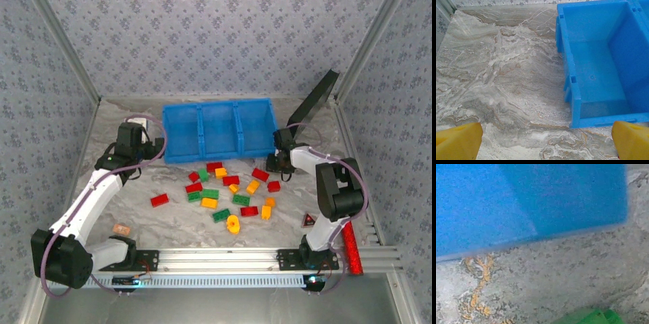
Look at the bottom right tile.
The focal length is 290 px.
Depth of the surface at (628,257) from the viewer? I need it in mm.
89 mm
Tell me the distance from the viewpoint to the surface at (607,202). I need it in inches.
3.5 in
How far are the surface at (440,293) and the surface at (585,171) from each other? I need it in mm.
64 mm
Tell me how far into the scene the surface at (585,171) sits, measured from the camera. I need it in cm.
8.9 cm
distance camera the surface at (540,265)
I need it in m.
0.096 m
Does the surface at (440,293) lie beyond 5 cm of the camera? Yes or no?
yes
